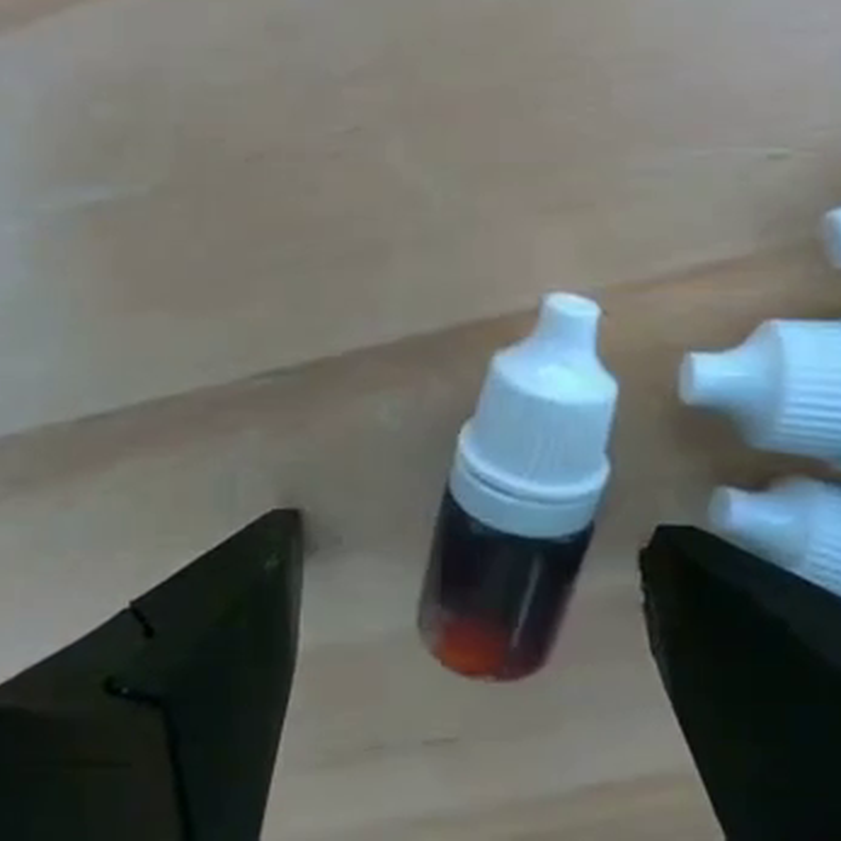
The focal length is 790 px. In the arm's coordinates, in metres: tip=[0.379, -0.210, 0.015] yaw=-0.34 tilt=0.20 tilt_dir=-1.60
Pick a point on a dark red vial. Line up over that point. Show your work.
Dark red vial: at (502, 575)
Where the gripper would land: (481, 549)
Offset right in the image ≈ 0.000 m
Offset up in the image ≈ 0.008 m, after correcting for the viewing angle (in raw pixels, the point is below the landing spot)
Image right, in the arm's axes = (cos(yaw), sin(yaw)) = (cos(-0.34), sin(-0.34)) = (0.943, -0.333)
Image up, in the arm's axes = (-sin(yaw), cos(yaw)) = (0.333, 0.943)
Move = offset right × image right + offset up × image up = 0.000 × (0.943, -0.333) + 0.008 × (0.333, 0.943) = (0.003, 0.008) m
Goal = tip + move = (0.379, -0.210) + (0.003, 0.008) = (0.382, -0.202) m
Distance to move = √(0.003² + 0.008²) = 0.009 m
Lined up to begin with (within 0.02 m)? 0.009 < 0.02, so yes
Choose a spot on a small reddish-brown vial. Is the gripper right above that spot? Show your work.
Small reddish-brown vial: at (529, 468)
Where the gripper would land: (481, 549)
Offset right in the image ≈ 0.003 m
Offset up in the image ≈ 0.022 m
Image right, in the arm's axes = (cos(yaw), sin(yaw)) = (cos(-0.34), sin(-0.34)) = (0.943, -0.333)
Image up, in the arm's axes = (-sin(yaw), cos(yaw)) = (0.333, 0.943)
Move = offset right × image right + offset up × image up = 0.003 × (0.943, -0.333) + 0.022 × (0.333, 0.943) = (0.010, 0.020) m
Goal = tip + move = (0.379, -0.210) + (0.010, 0.020) = (0.389, -0.190) m
Distance to move = √(0.010² + 0.020²) = 0.022 m
Lined up (within 0.02 m)? 0.022 ≥ 0.02, so no
